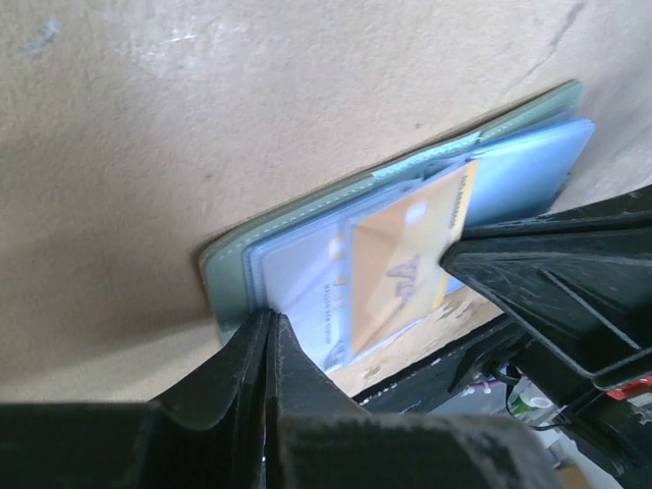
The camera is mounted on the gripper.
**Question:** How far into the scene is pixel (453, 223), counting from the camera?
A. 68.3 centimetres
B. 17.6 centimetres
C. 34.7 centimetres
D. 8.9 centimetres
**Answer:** B

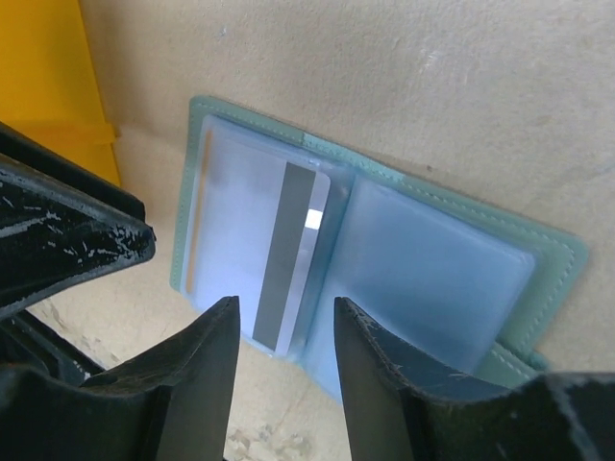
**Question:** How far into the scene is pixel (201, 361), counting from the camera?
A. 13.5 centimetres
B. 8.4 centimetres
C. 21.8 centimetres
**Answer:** B

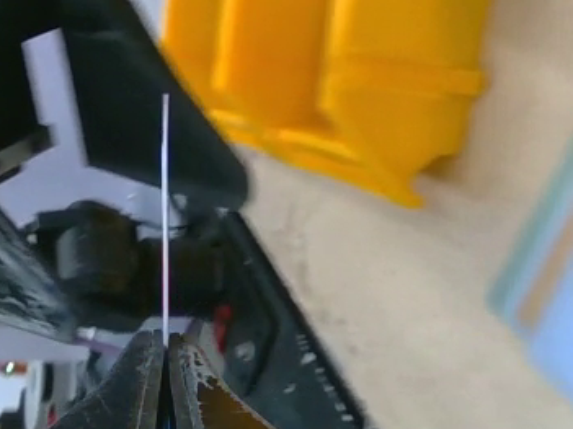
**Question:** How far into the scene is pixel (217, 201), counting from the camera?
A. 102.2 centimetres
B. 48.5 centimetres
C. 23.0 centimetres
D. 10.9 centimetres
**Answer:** C

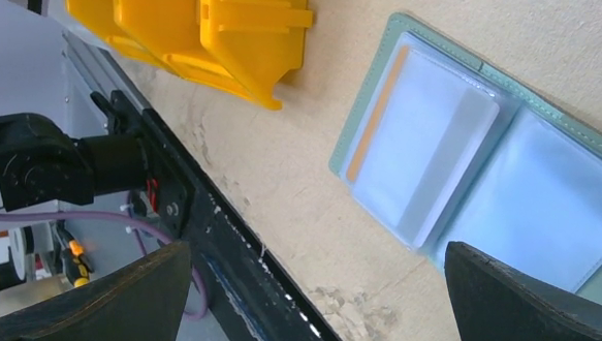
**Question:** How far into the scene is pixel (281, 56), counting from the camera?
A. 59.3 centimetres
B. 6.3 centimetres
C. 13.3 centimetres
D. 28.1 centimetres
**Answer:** D

